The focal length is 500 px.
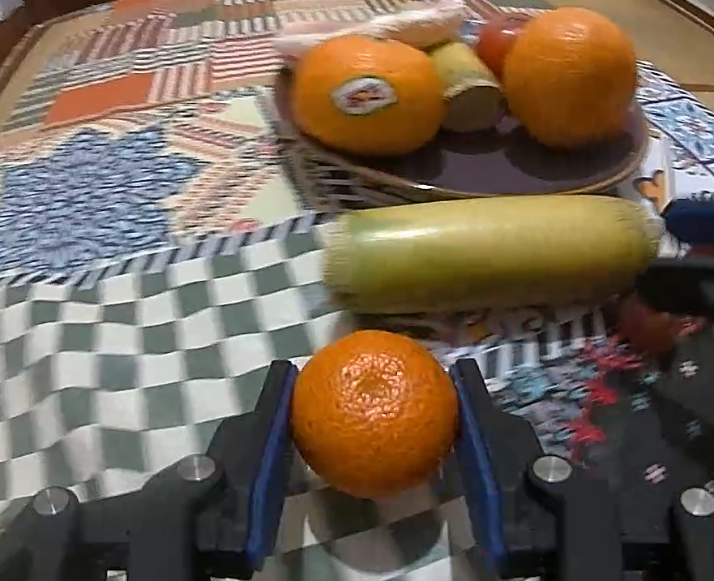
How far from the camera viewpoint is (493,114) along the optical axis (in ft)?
0.70

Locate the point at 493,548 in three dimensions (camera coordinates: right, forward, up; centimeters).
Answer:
(2.0, 6.8, -4.0)

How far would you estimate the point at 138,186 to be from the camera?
0.22m

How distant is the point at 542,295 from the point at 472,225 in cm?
3.3

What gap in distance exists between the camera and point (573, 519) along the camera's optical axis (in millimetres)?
64

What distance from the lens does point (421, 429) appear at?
0.10 metres

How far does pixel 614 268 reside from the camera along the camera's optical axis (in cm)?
14.8

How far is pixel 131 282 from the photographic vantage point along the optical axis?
7.07 inches

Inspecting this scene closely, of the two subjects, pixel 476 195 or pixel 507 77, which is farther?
pixel 507 77

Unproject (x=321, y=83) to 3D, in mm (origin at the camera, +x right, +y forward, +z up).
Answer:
(-14, 174, 76)

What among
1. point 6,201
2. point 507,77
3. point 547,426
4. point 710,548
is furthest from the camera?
point 6,201

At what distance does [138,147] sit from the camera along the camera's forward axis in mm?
242

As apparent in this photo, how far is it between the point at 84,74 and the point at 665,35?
4.211 feet

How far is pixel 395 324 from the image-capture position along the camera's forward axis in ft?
0.55

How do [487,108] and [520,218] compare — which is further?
[487,108]

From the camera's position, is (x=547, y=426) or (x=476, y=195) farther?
(x=476, y=195)

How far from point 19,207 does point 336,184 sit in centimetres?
16.7

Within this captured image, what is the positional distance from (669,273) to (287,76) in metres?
0.20

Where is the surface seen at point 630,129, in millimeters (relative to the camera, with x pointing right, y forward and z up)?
(137, 213, 78)

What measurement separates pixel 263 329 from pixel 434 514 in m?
0.08

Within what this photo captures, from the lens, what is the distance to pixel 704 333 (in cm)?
15.5

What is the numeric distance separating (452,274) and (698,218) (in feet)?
0.30

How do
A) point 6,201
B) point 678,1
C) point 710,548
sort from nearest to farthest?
point 710,548 < point 6,201 < point 678,1
